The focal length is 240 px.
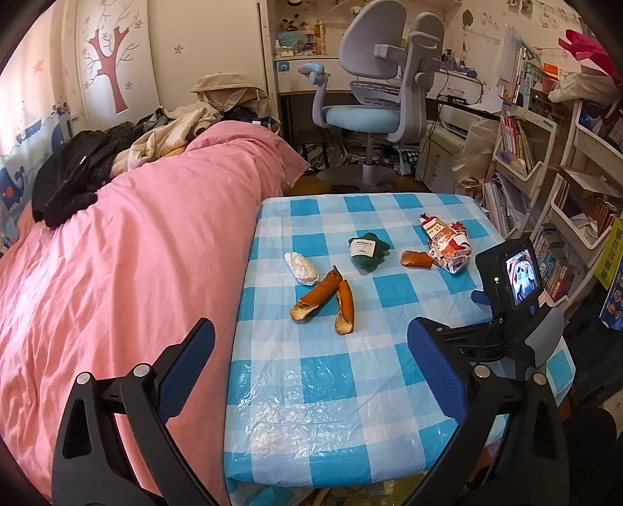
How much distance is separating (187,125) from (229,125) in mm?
156

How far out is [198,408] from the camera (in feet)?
0.607

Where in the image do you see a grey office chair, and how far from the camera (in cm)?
(374, 101), 67.0 cm

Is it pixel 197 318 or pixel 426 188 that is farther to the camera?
pixel 426 188

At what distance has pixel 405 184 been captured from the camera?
1405 millimetres

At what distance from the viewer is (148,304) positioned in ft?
0.831

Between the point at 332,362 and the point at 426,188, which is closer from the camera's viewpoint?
the point at 332,362

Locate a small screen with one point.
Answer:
[518, 280]

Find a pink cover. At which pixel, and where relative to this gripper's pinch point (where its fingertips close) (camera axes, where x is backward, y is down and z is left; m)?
(129,253), offset (-0.187, -0.035, 0.302)

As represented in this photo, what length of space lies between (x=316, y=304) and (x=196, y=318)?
0.491ft

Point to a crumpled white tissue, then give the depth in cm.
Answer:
[301, 267], 34.2 cm

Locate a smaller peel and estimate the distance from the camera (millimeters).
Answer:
(416,259), 344 millimeters

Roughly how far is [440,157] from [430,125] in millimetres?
240

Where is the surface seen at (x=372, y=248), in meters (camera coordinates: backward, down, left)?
(-0.352, -0.008, -0.094)

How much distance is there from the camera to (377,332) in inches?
10.95

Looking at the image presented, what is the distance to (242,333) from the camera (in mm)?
280

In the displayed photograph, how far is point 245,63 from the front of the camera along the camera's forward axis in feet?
2.847

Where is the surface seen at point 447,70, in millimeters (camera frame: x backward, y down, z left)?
(-894, -1048, -788)

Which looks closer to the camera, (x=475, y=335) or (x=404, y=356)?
(x=475, y=335)

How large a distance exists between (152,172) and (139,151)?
0.188 m

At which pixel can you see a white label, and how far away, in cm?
(366, 249), 35.1 cm

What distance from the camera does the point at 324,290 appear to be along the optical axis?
312mm

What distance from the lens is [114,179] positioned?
57.0cm
